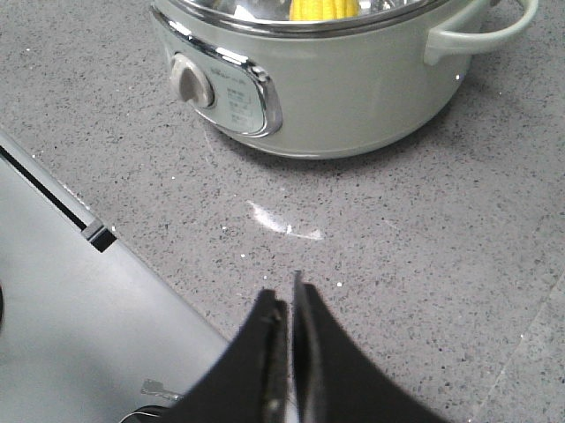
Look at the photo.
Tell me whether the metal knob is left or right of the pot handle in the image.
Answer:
left
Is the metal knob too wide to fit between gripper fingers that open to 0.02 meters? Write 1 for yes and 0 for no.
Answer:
1
